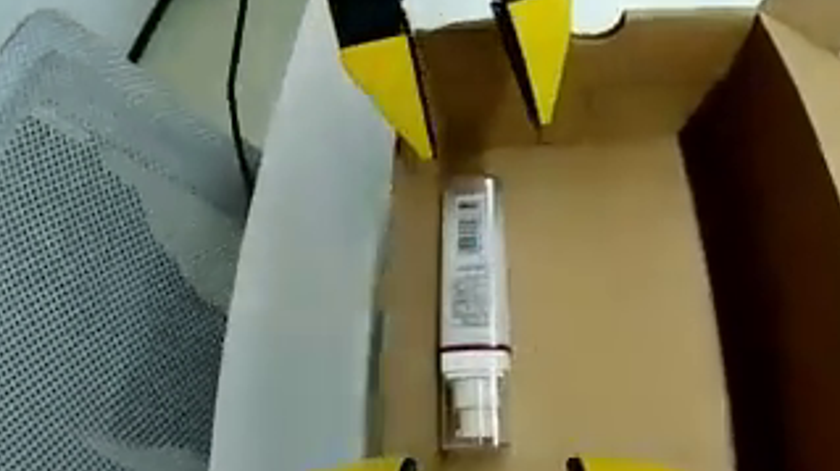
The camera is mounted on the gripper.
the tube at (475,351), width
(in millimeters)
The real-world width of the tube at (475,351) is close to 26 millimeters.

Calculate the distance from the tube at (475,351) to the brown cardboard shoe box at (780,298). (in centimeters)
As the crow flies, the tube at (475,351) to the brown cardboard shoe box at (780,298) is 12.4 centimeters.

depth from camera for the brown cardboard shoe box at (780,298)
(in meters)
The brown cardboard shoe box at (780,298) sits 0.199 meters from the camera.

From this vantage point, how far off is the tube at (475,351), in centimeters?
The depth of the tube at (475,351) is 21.2 centimeters.

